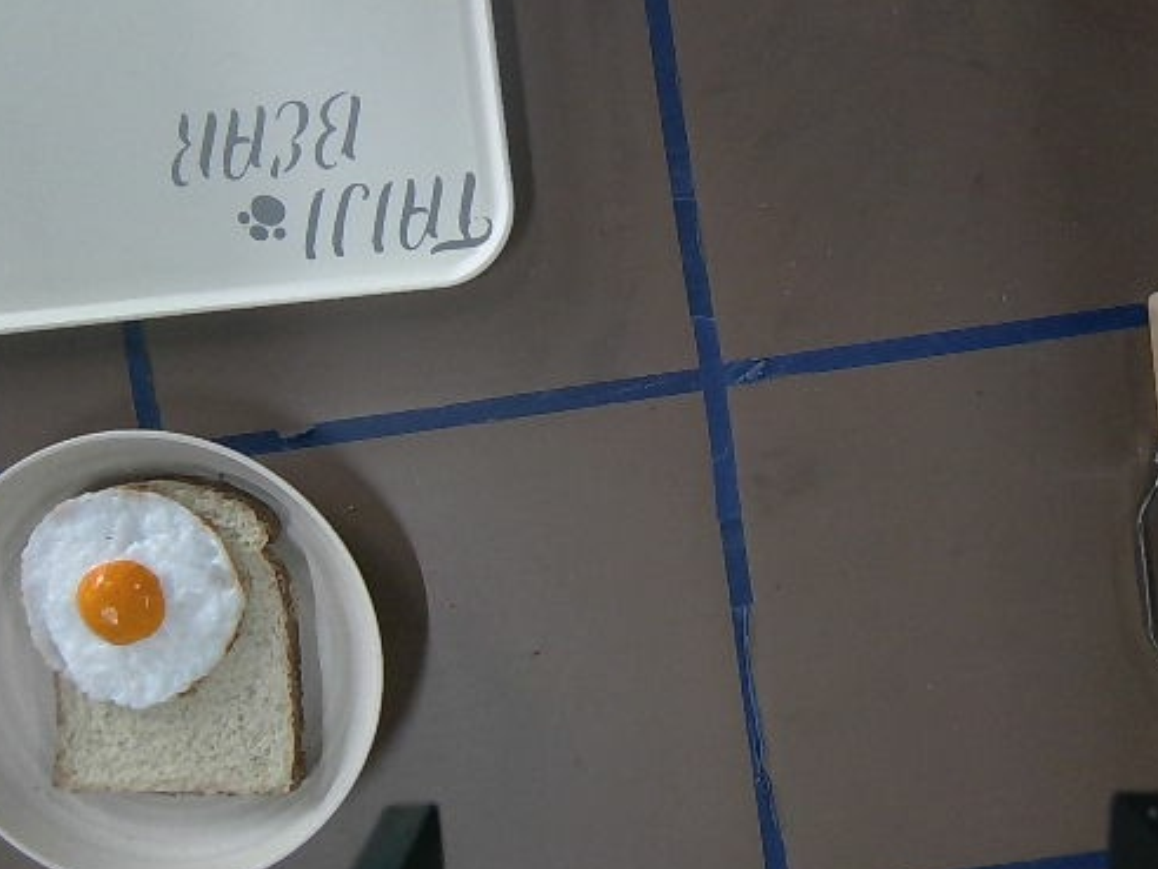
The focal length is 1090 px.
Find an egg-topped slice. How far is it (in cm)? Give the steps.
Location: (130, 580)
Edges: (48, 514), (206, 672)
Apparent span = sqrt((206 - 48)^2 + (672 - 514)^2) = 223 px
Actual span: about 9.3 cm
Depth = focal length * actual span / apparent span = 1090 * 9.3 / 223 = 45.5 cm
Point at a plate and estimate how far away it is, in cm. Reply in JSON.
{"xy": [125, 841], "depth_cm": 47.4}
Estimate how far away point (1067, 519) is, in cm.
47.1
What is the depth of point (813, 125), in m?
0.458
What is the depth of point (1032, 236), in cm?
46.1
